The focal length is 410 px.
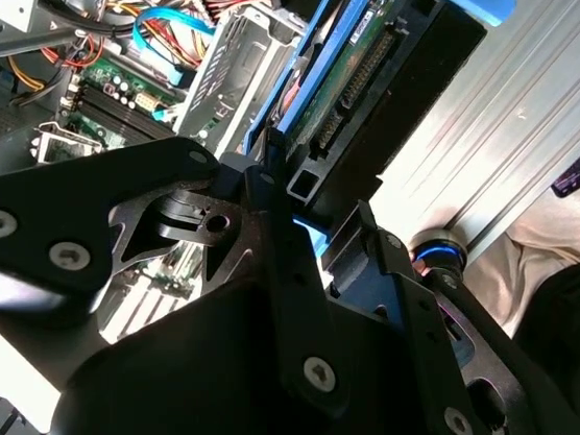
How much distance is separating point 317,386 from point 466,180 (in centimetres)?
44.9

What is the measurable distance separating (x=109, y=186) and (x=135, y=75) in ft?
1.297

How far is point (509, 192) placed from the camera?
1.522 ft

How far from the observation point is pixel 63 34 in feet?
1.215

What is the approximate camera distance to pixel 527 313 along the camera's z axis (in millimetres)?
764

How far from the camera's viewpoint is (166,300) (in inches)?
21.68

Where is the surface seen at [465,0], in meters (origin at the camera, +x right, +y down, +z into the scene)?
(0.049, -0.060, 0.113)

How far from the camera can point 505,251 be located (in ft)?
2.479

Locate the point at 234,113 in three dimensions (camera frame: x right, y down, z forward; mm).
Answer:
(-60, -113, 441)

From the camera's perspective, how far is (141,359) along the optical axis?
0.062 metres

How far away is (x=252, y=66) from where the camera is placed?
423mm

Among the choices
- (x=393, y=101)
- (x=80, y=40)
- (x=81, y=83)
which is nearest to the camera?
(x=393, y=101)

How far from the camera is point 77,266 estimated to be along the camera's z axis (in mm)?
67

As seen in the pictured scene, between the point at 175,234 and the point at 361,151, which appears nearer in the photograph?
the point at 175,234

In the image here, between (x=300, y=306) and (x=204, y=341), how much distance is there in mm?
19

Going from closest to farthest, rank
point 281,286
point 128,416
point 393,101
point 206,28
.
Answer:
point 128,416 → point 281,286 → point 393,101 → point 206,28

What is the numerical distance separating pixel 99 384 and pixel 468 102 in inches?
17.50

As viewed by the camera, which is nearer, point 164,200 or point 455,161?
point 164,200

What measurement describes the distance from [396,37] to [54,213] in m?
0.102

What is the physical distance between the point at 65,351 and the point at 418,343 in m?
0.065

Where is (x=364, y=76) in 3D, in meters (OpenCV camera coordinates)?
(0.023, -0.044, 0.129)

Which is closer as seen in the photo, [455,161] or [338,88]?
[338,88]

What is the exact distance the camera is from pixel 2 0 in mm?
263
